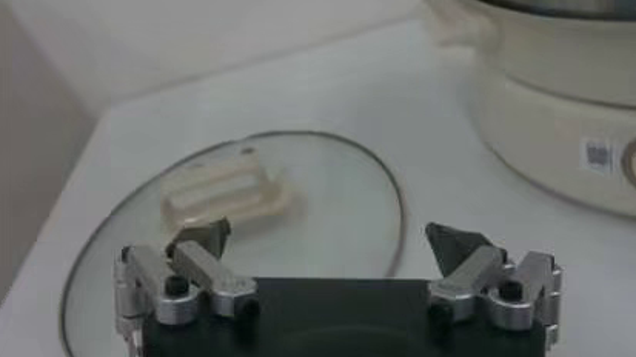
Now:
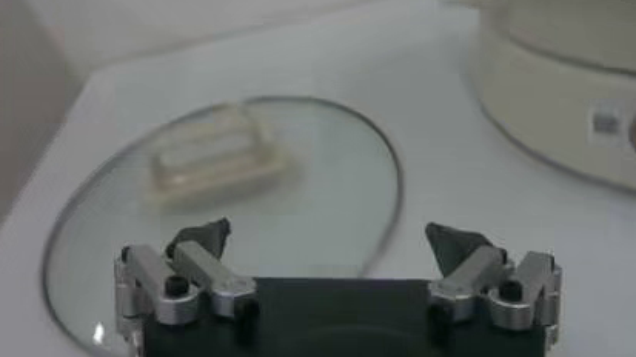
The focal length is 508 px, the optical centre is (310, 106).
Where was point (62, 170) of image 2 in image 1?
[76, 211]
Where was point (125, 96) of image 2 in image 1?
[135, 134]
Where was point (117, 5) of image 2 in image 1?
[126, 45]
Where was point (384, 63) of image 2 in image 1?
[386, 94]
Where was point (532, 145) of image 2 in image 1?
[531, 174]
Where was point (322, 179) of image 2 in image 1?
[328, 214]
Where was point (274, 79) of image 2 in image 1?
[280, 113]
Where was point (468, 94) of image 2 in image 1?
[469, 123]
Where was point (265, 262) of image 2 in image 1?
hidden
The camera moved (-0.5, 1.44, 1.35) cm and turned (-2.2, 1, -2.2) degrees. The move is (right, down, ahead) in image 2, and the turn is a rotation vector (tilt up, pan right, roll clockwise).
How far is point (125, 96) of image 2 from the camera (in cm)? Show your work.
Same point in image 1: (135, 134)
Lens distortion: small
With the camera's turn undone = (135, 134) rotated by (2.2, -1, 2.2) degrees = (125, 108)
Disparity in y = 108 - 96 = 12 px
Pixels from centre = 108 - 106 = 2 px
Depth = (focal length * move down - pixels from centre * move ahead) / disparity = (508 * 1.44 - 2 * 1.35) / 12 = (731.52 - 2.7) / 12 = 728.82 / 12 = 60.7 cm
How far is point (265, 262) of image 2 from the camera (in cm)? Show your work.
Same point in image 1: hidden, so can't triangulate
Depth by eye ~ 34.1 cm
